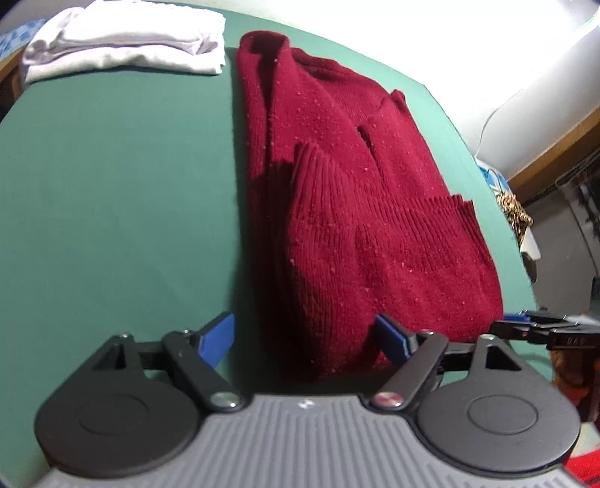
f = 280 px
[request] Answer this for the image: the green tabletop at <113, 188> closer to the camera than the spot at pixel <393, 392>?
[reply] No
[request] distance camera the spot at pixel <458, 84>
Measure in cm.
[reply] Approximately 66.1 cm
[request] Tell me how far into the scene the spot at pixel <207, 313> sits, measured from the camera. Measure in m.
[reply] Approximately 0.160 m
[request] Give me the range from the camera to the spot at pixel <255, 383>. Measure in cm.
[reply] Approximately 15.3 cm
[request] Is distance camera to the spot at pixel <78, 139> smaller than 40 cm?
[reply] Yes
